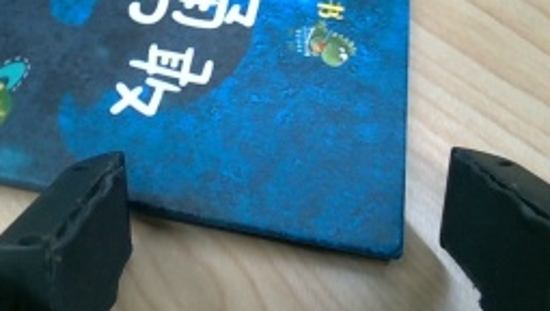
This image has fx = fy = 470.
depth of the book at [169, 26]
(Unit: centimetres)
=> ~11.2 centimetres
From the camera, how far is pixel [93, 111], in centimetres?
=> ~9.6 centimetres
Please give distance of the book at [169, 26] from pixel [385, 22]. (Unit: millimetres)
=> ~55 millimetres
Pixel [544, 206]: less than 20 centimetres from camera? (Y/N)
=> Y
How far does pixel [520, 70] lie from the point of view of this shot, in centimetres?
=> ~13.8 centimetres
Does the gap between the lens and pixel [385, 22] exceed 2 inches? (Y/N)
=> Y
